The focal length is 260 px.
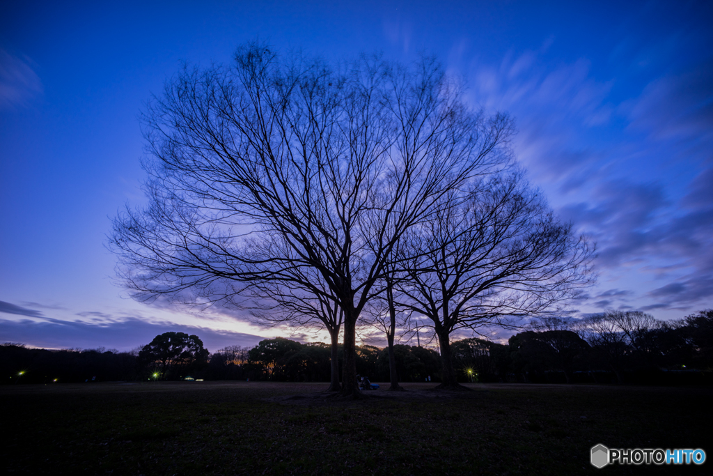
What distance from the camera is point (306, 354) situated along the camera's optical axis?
38.8 m

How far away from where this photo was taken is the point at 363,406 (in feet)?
28.5

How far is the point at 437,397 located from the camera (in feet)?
37.5

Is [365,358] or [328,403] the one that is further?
[365,358]

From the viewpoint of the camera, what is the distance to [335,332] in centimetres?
1648

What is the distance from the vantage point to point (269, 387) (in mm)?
20484

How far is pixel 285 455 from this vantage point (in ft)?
13.2

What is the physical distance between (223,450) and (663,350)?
43883mm

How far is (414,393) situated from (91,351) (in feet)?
176

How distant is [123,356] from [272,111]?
179 feet

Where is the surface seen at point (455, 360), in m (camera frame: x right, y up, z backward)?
(15.71, -19.54, -42.00)

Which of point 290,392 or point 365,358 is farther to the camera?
point 365,358

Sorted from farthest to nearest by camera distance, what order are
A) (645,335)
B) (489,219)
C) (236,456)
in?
(645,335) → (489,219) → (236,456)

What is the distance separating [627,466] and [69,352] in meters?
58.7

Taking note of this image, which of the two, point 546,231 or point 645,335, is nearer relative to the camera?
point 546,231

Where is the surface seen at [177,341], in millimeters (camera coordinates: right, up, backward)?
(-29753, -17216, -43719)

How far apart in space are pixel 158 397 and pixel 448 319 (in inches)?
586

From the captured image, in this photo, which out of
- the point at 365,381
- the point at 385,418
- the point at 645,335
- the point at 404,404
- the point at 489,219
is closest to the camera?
the point at 385,418

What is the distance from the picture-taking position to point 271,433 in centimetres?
521

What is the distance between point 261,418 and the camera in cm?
677

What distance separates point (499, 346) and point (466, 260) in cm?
3564

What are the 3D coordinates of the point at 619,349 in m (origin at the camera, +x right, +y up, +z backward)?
(29.96, -12.70, -30.03)

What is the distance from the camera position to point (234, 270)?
942 centimetres
